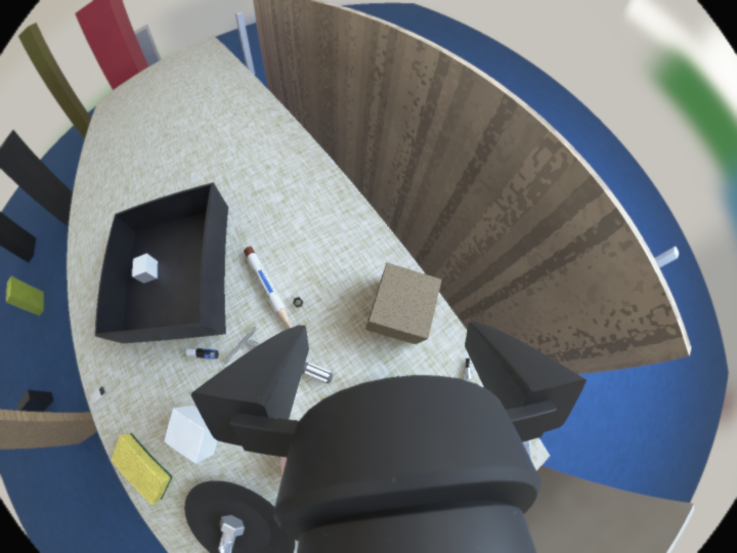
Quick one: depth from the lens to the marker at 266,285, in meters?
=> 0.352
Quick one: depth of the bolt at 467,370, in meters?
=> 0.338
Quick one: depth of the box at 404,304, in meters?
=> 0.309
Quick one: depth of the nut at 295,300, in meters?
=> 0.359
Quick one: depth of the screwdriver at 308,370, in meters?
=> 0.317
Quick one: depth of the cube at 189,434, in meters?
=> 0.237
